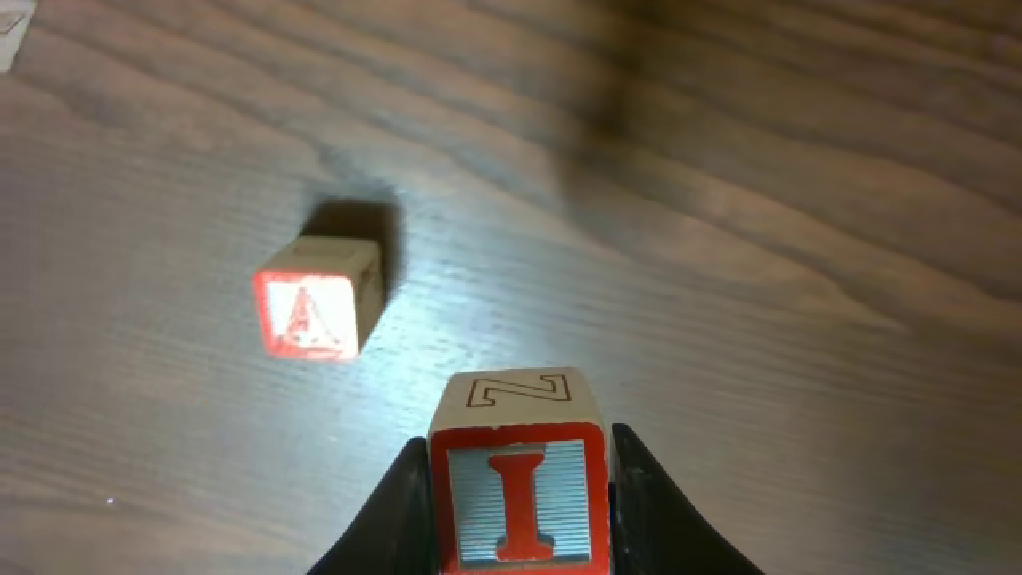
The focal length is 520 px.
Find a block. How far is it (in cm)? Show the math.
Position in the image: (313, 312)
Edges: (254, 297), (384, 297)
Span in pixels = 384 - 254 = 130 px
Real span ≈ 4.0 cm
Distance from the camera = focal length * real span / span in pixels = 520 * 4.0 / 130 = 16.0 cm
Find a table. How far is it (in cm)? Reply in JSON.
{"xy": [800, 240], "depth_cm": 16.8}
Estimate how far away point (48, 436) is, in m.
0.223
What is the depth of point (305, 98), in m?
0.159
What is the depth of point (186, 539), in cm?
24.5
